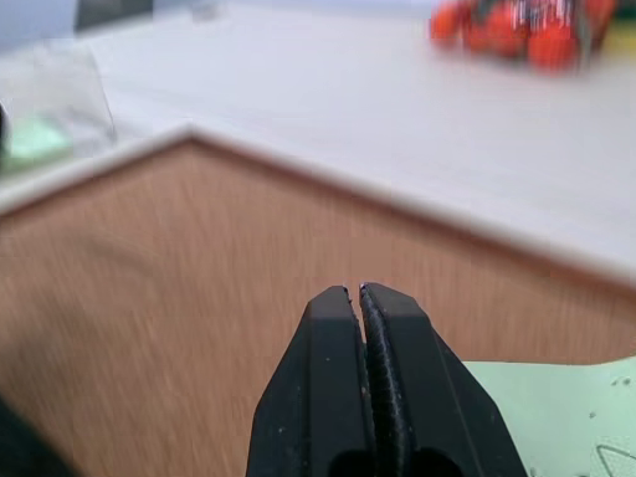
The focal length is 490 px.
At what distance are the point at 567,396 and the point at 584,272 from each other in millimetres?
59

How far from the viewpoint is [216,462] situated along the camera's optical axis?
0.415 ft

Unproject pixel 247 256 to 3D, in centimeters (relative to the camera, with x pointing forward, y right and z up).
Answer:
(20.4, -3.0, -0.8)

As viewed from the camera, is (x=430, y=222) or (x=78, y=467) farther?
(x=430, y=222)

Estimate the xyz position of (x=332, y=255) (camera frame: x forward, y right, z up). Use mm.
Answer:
(202, 6, -7)

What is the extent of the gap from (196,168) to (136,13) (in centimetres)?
75.3

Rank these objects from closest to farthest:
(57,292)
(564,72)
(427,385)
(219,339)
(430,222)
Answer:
(427,385) → (219,339) → (57,292) → (430,222) → (564,72)

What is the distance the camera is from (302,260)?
20.1 centimetres

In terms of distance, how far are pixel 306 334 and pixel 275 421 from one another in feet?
0.056

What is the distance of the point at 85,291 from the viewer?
19.0cm

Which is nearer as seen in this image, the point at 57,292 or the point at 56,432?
the point at 56,432

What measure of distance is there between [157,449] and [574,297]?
14.7 cm

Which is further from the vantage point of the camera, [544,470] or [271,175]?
[271,175]

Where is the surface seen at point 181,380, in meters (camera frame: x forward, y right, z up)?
(0.150, -0.043, -0.045)

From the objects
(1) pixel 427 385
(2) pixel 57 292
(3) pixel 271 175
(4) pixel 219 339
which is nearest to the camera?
(1) pixel 427 385

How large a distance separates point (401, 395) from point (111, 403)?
0.367ft

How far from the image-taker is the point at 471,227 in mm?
208

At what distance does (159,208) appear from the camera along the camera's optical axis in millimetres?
244

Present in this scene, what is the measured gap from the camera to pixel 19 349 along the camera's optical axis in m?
0.164

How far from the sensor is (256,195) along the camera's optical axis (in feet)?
0.815

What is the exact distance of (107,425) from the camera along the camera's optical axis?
0.450 feet

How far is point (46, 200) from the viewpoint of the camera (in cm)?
25.7

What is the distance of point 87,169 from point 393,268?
0.217 meters
